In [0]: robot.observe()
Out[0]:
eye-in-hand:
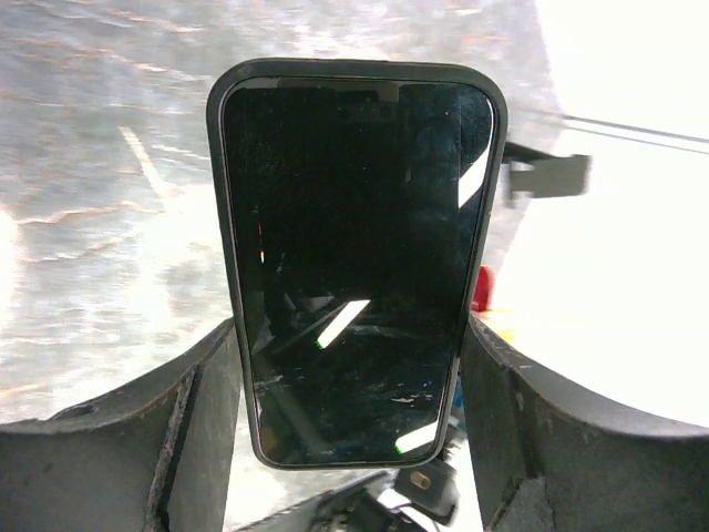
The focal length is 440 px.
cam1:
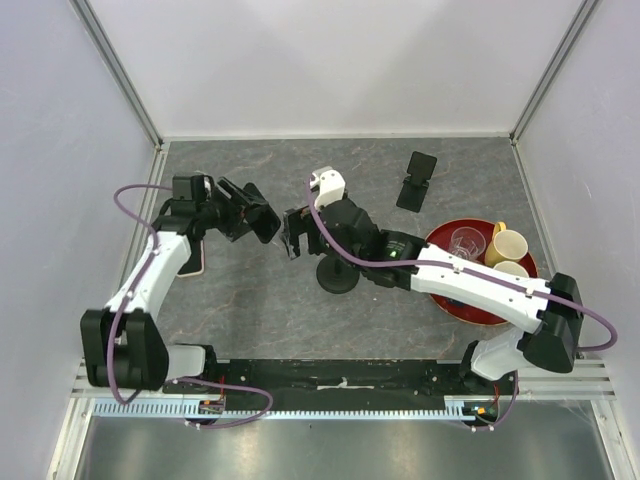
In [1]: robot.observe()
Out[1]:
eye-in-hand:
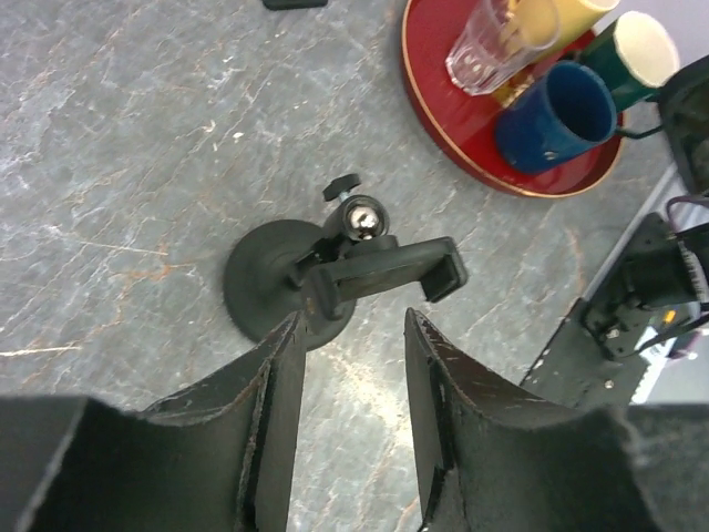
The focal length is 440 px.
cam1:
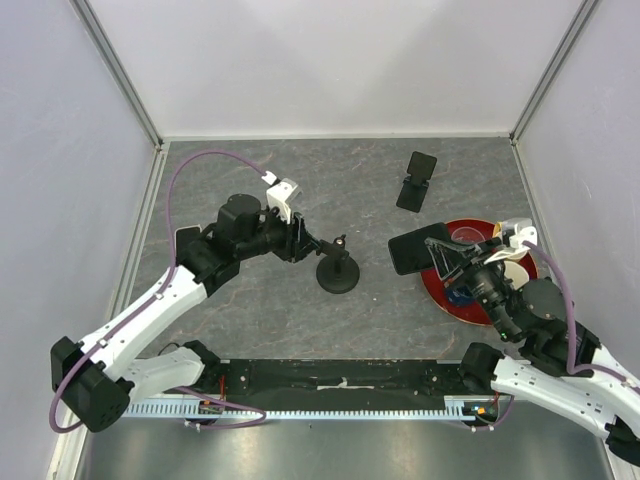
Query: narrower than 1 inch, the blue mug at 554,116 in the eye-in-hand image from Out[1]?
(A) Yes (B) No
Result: B
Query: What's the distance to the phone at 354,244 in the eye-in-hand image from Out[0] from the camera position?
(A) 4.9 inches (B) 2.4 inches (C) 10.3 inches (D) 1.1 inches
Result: A
